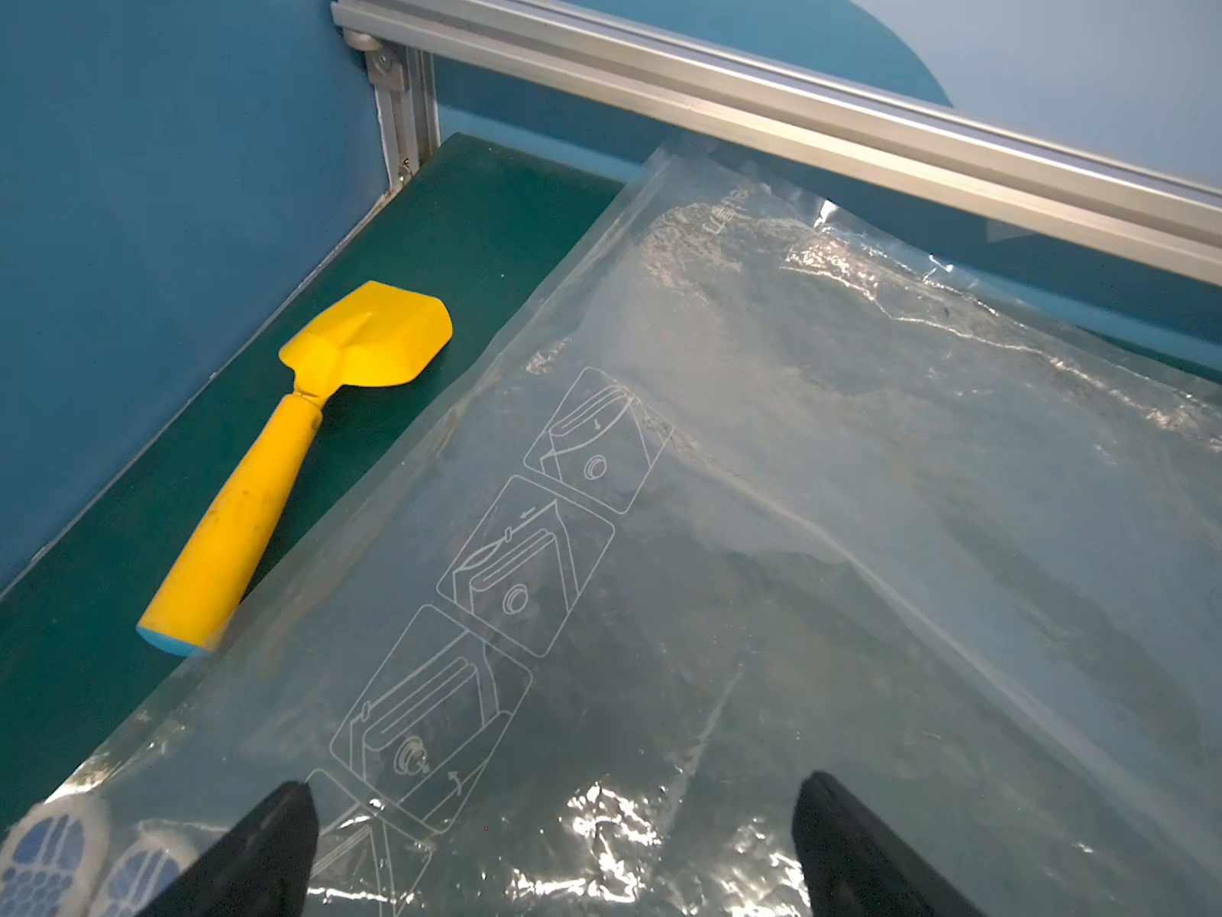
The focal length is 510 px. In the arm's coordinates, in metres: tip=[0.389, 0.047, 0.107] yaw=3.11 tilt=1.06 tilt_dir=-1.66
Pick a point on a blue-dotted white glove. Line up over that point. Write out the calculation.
Blue-dotted white glove: at (43, 858)
Going straight down, the gripper lands at: (529, 796)
Offset right in the image ~ -0.143 m
Offset up in the image ~ -0.016 m
Image right, in the arm's axes = (cos(yaw), sin(yaw)) = (cos(3.11), sin(3.11)) = (-1.000, 0.032)
Image up, in the arm's axes = (-sin(yaw), cos(yaw)) = (-0.032, -1.000)
Move = offset right * image right + offset up * image up = -0.143 * (-1.000, 0.032) + (-0.016) * (-0.032, -1.000) = (0.144, 0.011) m
Goal = tip + move = (0.389, 0.047) + (0.144, 0.011) = (0.533, 0.058) m
Length of the move = sqrt(0.144**2 + 0.011**2) = 0.144 m
Lined up before the move (within 0.02 m)? 0.144 >= 0.02, so no
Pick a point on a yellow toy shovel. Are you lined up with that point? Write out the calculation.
Yellow toy shovel: at (297, 453)
Going straight down, the gripper lands at: (529, 796)
Offset right in the image ~ -0.099 m
Offset up in the image ~ 0.112 m
Image right, in the arm's axes = (cos(yaw), sin(yaw)) = (cos(3.11), sin(3.11)) = (-1.000, 0.032)
Image up, in the arm's axes = (-sin(yaw), cos(yaw)) = (-0.032, -1.000)
Move = offset right * image right + offset up * image up = -0.099 * (-1.000, 0.032) + 0.112 * (-0.032, -1.000) = (0.095, -0.115) m
Goal = tip + move = (0.389, 0.047) + (0.095, -0.115) = (0.484, -0.068) m
Length of the move = sqrt(0.095**2 + (-0.115)**2) = 0.149 m
Lined up (within 0.02 m)? 0.149 >= 0.02, so no
